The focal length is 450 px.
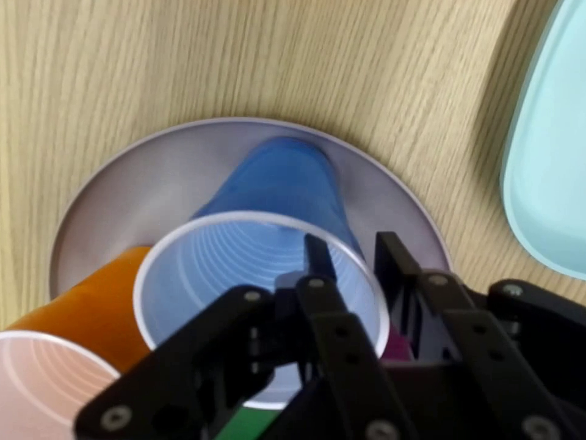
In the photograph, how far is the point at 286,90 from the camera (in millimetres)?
253

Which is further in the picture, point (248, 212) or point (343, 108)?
point (343, 108)

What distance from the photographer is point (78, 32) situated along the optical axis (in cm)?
24.4

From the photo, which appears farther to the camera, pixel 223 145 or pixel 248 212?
pixel 223 145

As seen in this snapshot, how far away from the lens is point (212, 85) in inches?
9.92

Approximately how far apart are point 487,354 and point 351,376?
29mm

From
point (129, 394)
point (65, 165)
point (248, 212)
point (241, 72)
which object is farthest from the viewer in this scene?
point (65, 165)

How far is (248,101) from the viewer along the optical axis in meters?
0.255

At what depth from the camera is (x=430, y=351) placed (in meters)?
0.115

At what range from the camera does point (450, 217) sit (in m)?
0.277

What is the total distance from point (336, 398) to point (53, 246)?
26.2cm

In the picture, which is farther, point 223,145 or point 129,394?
point 223,145

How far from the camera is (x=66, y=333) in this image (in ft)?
0.587

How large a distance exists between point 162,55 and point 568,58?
0.715 feet

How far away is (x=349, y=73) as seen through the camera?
249 millimetres

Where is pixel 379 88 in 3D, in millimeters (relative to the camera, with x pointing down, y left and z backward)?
(-73, -48, -251)

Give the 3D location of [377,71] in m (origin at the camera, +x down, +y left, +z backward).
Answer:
(-0.082, -0.046, -0.248)

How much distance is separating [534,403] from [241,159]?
0.210m

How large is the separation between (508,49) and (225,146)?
162 millimetres

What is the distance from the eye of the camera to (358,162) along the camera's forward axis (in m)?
0.262

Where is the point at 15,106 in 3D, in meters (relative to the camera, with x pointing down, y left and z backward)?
(-0.068, 0.166, -0.259)

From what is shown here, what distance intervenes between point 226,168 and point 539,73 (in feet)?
0.556

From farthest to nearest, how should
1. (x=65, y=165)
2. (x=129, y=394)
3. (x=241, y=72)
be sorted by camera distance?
(x=65, y=165) > (x=241, y=72) > (x=129, y=394)
